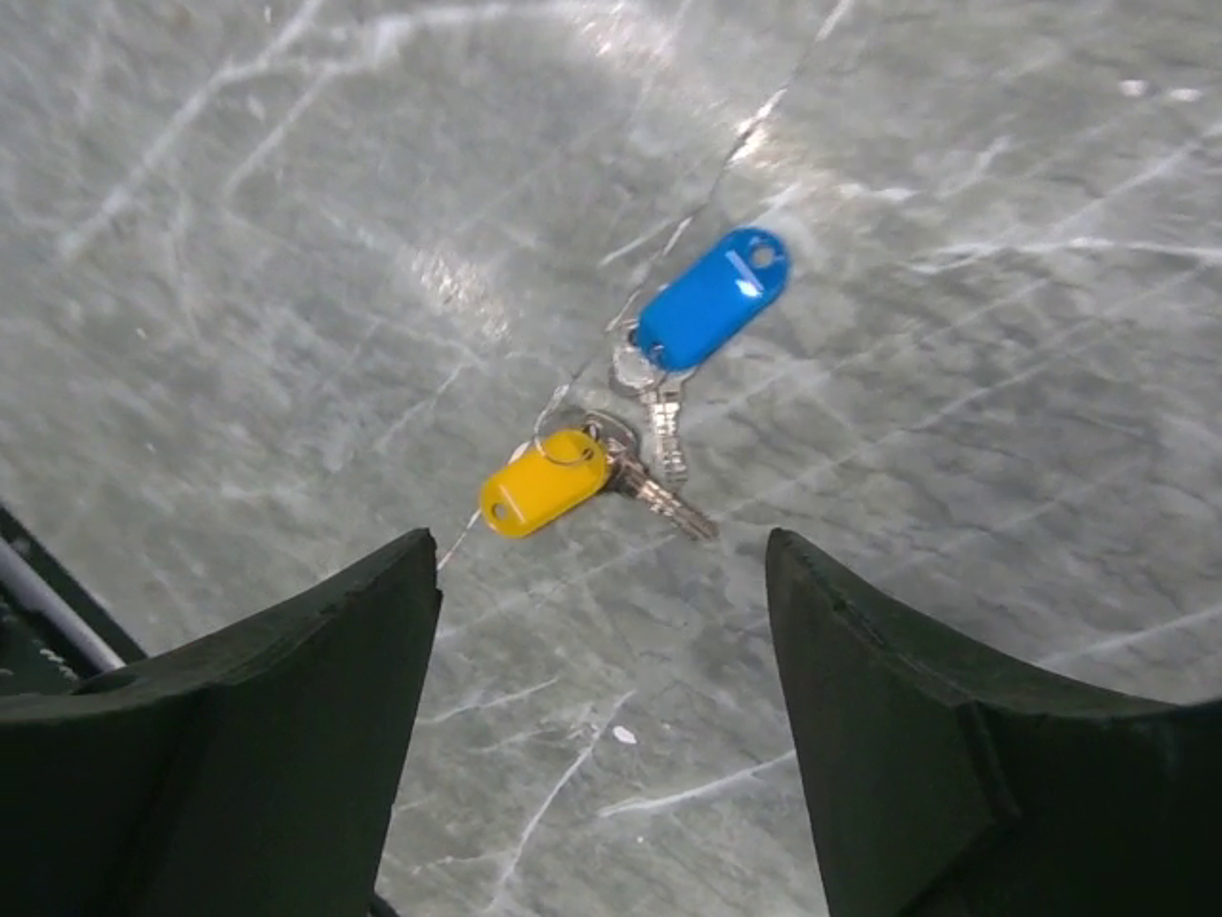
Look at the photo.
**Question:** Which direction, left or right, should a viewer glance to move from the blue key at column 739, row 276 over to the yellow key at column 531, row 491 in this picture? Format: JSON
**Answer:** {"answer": "left"}

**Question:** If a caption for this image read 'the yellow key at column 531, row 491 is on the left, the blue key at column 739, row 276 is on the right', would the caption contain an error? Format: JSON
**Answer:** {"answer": "no"}

